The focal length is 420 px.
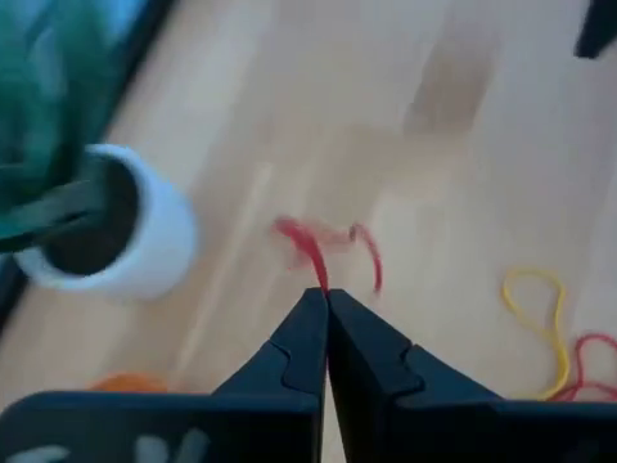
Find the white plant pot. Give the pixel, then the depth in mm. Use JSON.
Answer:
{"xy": [122, 234], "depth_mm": 248}

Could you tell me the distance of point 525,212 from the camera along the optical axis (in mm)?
293

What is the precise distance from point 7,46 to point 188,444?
0.208 m

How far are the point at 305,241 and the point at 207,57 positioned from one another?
0.627ft

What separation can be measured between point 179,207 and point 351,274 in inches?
5.08

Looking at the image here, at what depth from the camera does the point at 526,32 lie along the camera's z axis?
0.332m

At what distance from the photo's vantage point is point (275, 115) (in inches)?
13.25

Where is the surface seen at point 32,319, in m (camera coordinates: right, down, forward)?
(-0.218, 0.070, 0.309)

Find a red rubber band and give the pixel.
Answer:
[318, 259]

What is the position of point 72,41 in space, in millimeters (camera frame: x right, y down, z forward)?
(-103, -83, 173)

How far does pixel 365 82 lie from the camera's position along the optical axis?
0.336 meters

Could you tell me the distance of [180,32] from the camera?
14.65 inches

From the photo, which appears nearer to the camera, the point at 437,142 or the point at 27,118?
the point at 27,118

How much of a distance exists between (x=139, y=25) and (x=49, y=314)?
262 millimetres

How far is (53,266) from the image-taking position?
0.807ft

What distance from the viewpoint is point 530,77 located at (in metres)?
0.321

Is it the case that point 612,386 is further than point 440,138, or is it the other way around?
point 440,138

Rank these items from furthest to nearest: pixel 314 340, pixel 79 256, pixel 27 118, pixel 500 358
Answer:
1. pixel 500 358
2. pixel 79 256
3. pixel 27 118
4. pixel 314 340

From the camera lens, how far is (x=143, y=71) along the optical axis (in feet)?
1.196
